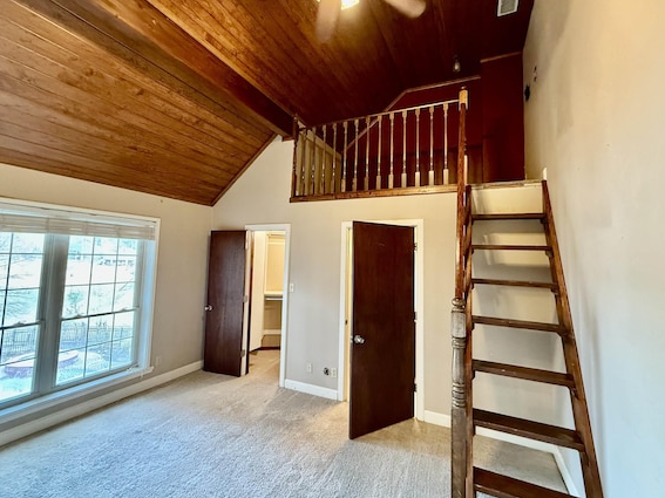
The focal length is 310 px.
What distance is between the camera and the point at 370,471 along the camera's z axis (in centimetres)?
250

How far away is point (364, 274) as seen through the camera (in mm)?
3061

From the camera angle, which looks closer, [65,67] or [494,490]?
[494,490]

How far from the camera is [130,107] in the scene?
289cm

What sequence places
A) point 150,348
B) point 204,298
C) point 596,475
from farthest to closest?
1. point 204,298
2. point 150,348
3. point 596,475

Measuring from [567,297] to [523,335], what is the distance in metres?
0.93

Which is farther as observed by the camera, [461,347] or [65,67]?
[65,67]

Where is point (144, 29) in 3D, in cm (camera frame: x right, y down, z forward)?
(-135, -158, 218)

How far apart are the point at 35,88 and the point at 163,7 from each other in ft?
3.84

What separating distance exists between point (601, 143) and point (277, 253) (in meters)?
5.28

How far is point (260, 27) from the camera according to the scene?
9.19 feet

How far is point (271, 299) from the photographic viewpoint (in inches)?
232

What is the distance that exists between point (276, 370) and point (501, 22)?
211 inches

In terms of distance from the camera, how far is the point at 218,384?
412 cm

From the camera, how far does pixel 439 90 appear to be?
474 cm

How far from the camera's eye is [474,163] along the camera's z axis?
442cm

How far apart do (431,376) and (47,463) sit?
3.40 meters

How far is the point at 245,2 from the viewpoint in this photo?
253cm

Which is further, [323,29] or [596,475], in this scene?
[323,29]

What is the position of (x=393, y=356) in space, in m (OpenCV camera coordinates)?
(0.64, 1.13, 3.25)

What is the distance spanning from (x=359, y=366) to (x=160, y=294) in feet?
9.37

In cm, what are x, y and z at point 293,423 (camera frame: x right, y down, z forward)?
(-39, 176, 319)

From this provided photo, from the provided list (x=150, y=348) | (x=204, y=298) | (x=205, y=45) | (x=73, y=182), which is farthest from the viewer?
(x=204, y=298)
